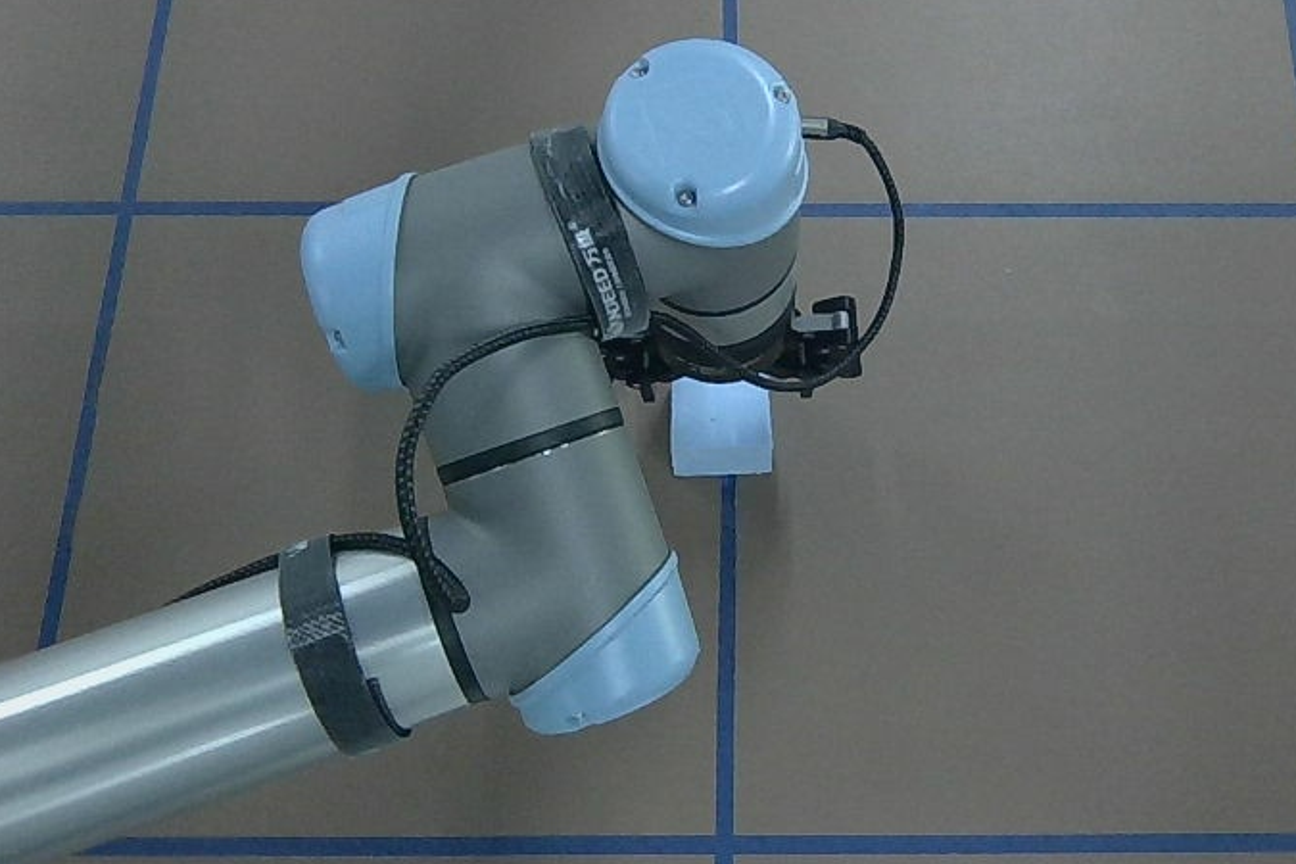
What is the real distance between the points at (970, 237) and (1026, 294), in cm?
5.3
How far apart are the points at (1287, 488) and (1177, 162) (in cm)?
23.5
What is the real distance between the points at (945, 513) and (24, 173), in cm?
65.0
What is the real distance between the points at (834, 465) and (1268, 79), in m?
0.419
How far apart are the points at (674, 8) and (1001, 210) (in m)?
0.275
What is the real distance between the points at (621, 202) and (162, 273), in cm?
50.8
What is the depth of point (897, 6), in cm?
96.3
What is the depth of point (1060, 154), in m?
0.915
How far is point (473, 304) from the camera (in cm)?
49.5
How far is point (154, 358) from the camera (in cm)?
85.6
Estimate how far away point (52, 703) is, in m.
0.468
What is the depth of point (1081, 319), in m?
0.869
